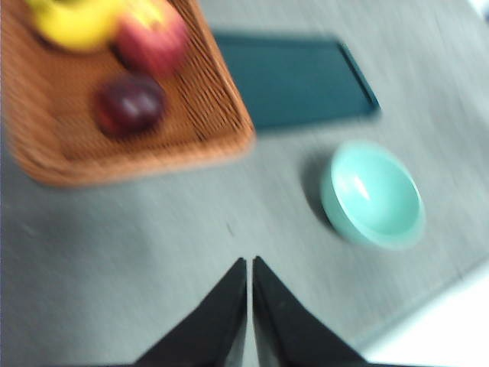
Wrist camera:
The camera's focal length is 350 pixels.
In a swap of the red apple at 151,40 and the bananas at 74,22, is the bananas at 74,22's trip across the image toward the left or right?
right
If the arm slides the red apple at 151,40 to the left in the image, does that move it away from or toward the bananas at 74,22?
toward
